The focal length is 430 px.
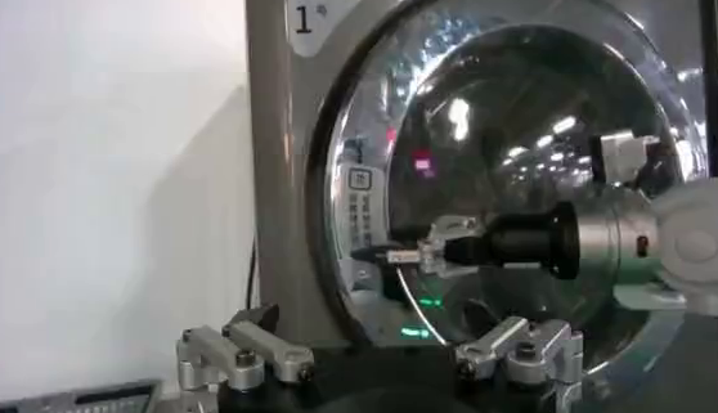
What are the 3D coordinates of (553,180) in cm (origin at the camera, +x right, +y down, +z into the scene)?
(25.3, -3.3, 55.2)

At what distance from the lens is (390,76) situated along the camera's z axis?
1.681 ft

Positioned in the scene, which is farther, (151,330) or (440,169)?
(151,330)

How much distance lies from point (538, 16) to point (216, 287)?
0.951m

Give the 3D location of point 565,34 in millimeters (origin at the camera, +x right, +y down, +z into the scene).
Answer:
(273, -228, 562)

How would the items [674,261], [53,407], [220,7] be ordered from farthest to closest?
1. [220,7]
2. [53,407]
3. [674,261]

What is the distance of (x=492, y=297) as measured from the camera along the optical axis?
0.526 m

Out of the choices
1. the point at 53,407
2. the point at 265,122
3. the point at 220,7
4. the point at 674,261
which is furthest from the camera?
the point at 220,7

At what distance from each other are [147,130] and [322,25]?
0.786 metres

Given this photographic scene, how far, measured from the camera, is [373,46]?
50.3 centimetres

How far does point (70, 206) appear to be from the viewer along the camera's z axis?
3.384 ft

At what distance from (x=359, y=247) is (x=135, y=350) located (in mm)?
859

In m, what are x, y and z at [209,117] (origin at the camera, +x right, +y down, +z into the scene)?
(-0.400, -0.236, 1.131)

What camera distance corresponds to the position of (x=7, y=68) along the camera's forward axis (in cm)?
101.1

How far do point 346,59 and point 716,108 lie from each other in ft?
1.818

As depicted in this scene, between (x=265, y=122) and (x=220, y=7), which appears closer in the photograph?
(x=265, y=122)

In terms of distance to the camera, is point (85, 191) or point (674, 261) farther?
point (85, 191)

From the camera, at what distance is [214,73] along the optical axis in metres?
1.138

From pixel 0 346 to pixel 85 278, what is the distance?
0.229 meters

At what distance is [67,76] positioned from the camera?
3.427ft

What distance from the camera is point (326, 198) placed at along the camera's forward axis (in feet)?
1.627

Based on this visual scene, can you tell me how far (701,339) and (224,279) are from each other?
3.278 feet

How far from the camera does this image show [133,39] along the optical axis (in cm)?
108.8
